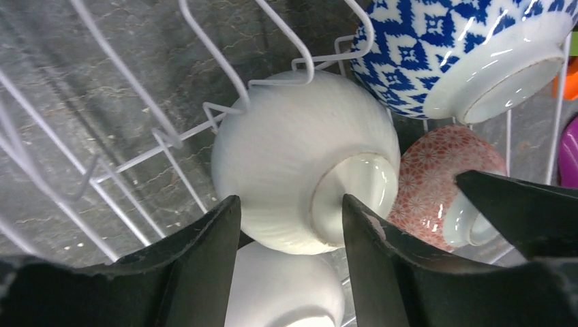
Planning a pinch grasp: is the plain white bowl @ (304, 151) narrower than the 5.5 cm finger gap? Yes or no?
No

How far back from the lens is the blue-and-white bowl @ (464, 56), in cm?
12.3 cm

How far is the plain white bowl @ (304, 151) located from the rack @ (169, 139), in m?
0.102 m

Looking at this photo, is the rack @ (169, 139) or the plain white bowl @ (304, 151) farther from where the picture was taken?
The rack

